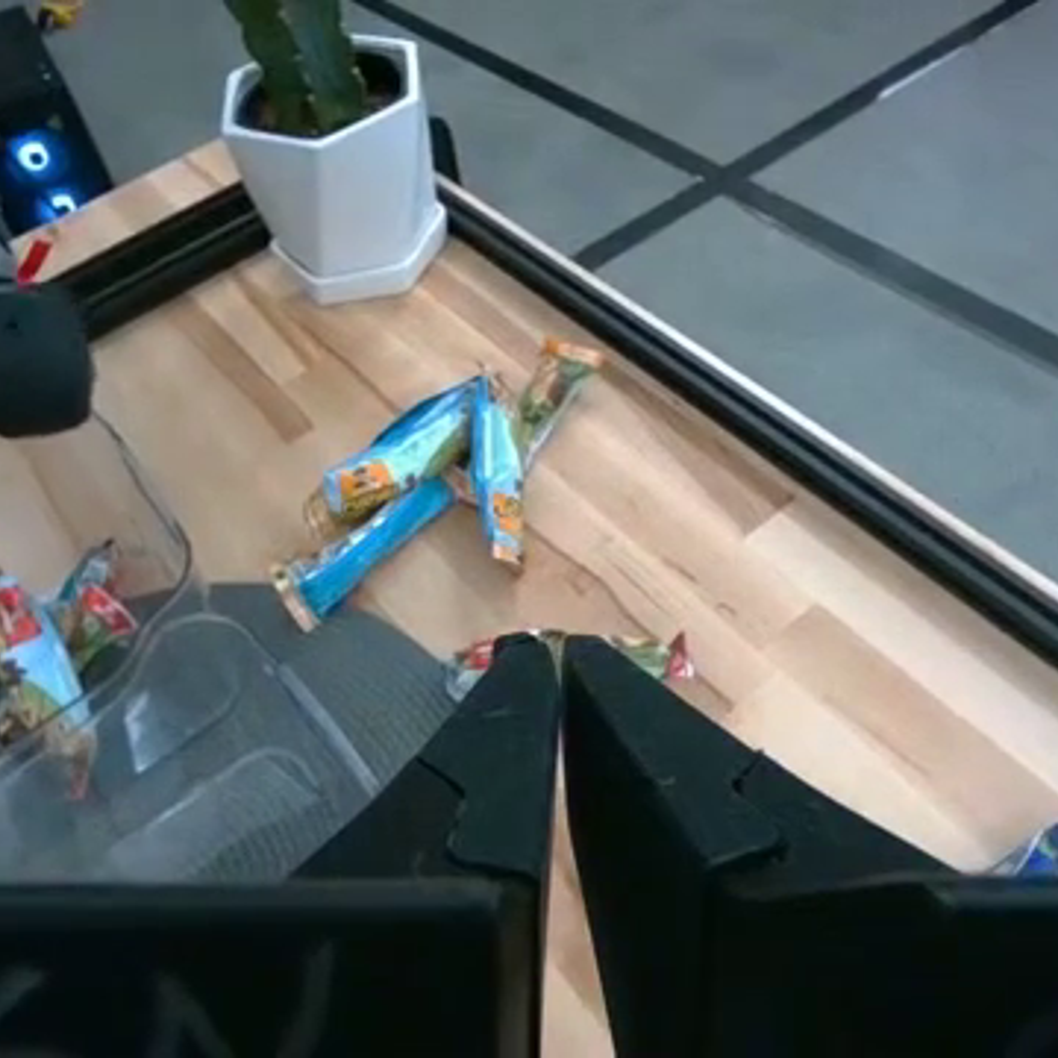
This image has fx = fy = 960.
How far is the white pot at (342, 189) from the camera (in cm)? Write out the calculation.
Physical span ~ 12.5 cm
Edge pixels: (249, 187), (431, 155)
Apparent span = sqrt((431 - 249)**2 + (187 - 155)**2) = 185 px
Depth = focal length * physical span / apparent span = 960 * 12.5 / 185 = 64.9 cm
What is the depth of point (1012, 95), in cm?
219.2
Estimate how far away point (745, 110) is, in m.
2.30
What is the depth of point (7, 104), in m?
1.78
